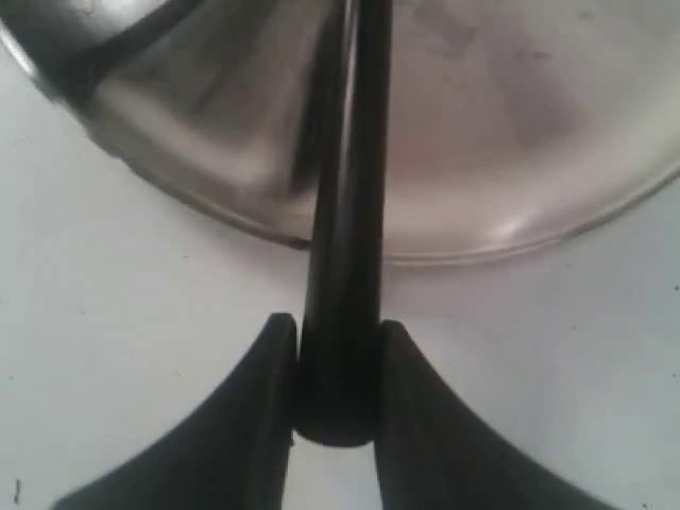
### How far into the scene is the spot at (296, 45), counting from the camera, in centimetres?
Approximately 15.5 centimetres.

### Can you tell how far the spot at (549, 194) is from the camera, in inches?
Estimated at 6.6 inches.

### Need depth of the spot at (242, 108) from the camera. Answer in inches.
Maybe 6.1 inches.

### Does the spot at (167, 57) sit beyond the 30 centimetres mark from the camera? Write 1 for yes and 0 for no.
0

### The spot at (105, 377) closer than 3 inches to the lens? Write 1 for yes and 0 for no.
0

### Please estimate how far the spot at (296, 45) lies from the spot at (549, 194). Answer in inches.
~3.6 inches

